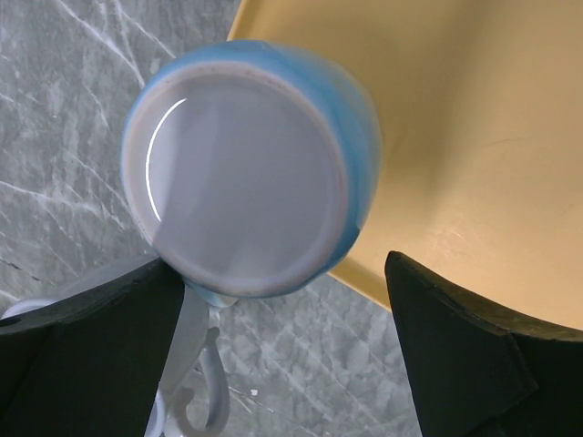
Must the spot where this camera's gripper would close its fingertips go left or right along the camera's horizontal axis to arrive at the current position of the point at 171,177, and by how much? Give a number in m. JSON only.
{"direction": "left", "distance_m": 0.033}

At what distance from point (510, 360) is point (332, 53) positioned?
5.84 inches

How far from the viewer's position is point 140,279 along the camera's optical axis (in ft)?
0.36

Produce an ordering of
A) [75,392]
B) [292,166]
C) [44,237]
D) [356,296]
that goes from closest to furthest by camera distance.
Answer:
[75,392]
[292,166]
[356,296]
[44,237]

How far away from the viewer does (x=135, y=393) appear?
104 millimetres

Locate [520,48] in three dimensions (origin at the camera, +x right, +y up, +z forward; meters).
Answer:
(0.093, 0.070, 0.148)

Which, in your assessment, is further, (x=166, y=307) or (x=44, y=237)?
(x=44, y=237)

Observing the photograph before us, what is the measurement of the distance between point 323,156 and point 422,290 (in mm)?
49

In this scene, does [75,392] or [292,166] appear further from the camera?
[292,166]

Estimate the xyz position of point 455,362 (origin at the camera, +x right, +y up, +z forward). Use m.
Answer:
(0.037, -0.034, 0.083)

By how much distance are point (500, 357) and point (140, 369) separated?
3.81 inches

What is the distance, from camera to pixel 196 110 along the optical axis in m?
0.10

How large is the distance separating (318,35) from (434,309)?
0.13 metres

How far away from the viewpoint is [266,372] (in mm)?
256

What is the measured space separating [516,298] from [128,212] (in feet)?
0.78

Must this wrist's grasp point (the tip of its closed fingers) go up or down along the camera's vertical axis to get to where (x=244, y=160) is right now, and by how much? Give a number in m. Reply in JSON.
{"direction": "up", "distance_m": 0.034}

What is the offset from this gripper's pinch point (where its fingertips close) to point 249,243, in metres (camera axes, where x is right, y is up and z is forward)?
(-0.010, 0.010, -0.039)

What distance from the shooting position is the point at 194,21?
18.1cm

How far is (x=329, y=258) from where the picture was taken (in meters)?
0.11

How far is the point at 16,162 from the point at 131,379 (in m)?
0.22

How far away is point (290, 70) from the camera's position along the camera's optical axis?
0.304 feet

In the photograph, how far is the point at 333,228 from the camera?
10.2 centimetres

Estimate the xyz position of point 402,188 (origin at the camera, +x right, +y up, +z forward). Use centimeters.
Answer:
(5.3, 1.4, 18.2)

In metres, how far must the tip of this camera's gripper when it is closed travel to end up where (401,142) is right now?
0.08

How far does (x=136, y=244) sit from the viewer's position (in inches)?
9.62

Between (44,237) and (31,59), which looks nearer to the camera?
(31,59)

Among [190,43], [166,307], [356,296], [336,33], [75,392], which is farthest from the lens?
[356,296]
